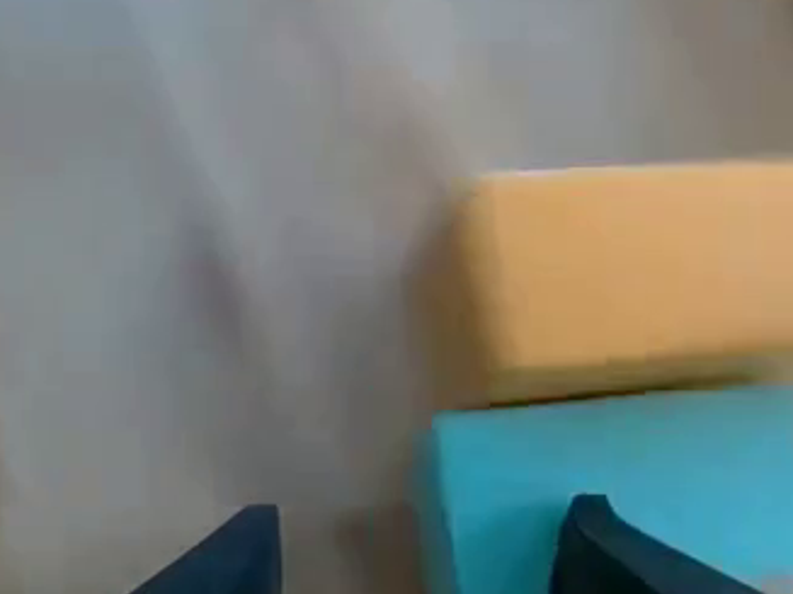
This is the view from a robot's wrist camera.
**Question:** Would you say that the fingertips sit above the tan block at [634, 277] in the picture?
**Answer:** no

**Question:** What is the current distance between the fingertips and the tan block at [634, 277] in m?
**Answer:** 0.044 m

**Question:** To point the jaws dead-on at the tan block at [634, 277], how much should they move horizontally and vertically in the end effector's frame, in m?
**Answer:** right: 0.027 m, up: 0.035 m

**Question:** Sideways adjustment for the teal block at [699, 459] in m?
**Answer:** right: 0.039 m

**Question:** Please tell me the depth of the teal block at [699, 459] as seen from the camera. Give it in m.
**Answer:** 0.112 m

